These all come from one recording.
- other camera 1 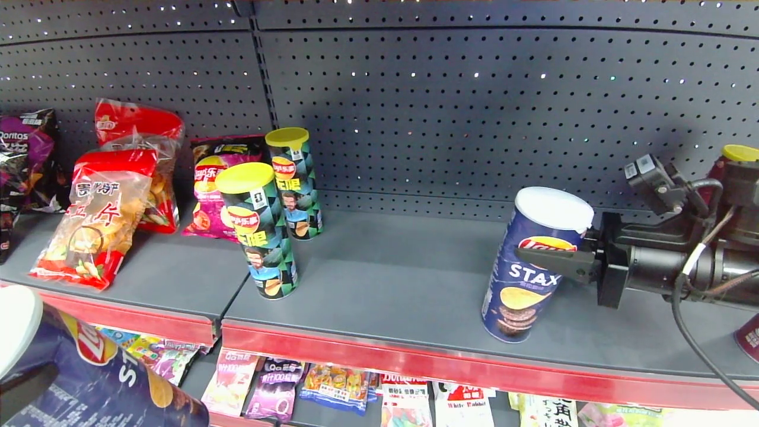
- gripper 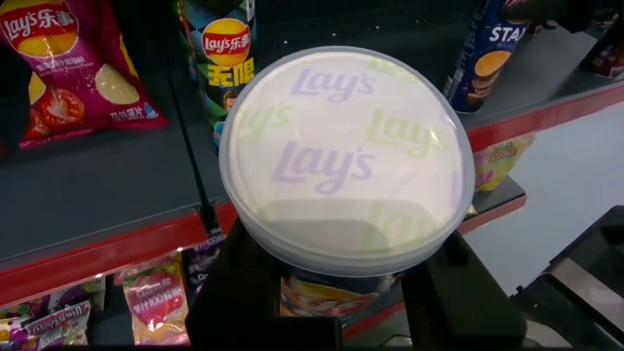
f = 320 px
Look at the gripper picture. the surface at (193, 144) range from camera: 406 mm.
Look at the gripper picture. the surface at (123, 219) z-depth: 328 mm.
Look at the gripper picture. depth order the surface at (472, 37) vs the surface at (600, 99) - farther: The surface at (600, 99).
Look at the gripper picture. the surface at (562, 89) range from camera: 537 mm.
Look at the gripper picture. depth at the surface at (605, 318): 422 mm.
